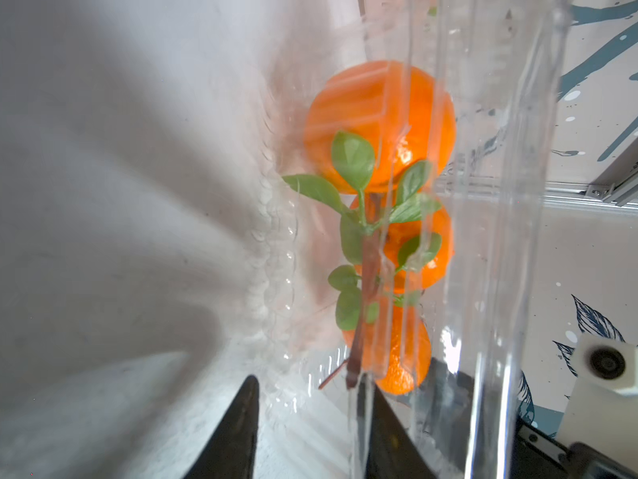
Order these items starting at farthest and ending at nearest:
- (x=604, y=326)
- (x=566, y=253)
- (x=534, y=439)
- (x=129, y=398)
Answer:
(x=566, y=253), (x=604, y=326), (x=534, y=439), (x=129, y=398)

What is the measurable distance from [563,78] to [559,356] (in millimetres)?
462

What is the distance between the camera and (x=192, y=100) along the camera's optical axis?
0.241 ft

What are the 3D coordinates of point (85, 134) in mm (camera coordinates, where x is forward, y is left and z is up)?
(52, 47, 20)

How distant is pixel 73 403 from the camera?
2.31 inches

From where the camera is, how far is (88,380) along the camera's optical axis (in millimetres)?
61

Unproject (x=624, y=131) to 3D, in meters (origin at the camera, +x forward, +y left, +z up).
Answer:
(0.479, -0.520, 0.172)

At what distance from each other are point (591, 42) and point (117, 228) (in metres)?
0.572

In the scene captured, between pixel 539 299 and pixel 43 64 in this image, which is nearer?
pixel 43 64

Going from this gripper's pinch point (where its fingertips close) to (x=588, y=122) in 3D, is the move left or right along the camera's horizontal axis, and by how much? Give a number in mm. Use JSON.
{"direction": "right", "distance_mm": 468}

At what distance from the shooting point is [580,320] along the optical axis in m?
0.548

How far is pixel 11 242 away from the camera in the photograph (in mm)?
45

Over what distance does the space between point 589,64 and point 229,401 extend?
1.946 ft

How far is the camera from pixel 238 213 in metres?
0.101

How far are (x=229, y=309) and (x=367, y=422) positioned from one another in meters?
0.061

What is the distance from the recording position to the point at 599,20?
350 millimetres

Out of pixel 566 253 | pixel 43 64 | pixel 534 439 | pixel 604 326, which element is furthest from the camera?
pixel 566 253

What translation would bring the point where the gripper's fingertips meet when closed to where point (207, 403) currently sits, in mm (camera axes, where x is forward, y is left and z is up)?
(6, 38, -10)

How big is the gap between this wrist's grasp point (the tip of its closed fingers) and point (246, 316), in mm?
38

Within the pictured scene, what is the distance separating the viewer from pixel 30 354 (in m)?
0.050

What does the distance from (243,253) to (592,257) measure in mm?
759

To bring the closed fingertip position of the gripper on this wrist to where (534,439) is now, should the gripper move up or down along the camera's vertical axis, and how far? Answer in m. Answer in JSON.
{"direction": "down", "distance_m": 0.093}

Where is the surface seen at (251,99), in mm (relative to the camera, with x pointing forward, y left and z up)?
(96, 25, 48)

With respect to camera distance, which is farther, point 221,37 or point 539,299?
point 539,299

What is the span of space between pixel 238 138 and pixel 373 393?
3.55 inches

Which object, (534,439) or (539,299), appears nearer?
(534,439)

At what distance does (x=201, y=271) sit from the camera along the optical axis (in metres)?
0.088
